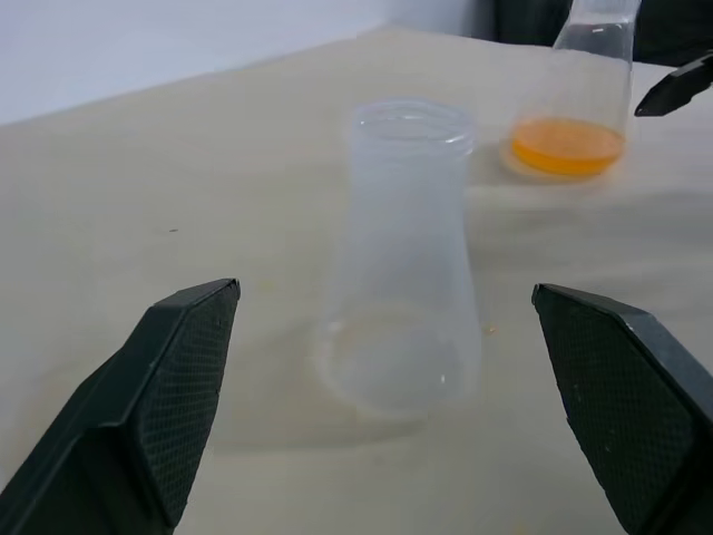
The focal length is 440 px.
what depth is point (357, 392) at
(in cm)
21.0
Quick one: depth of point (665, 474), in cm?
6.1
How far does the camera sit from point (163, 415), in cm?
6.3
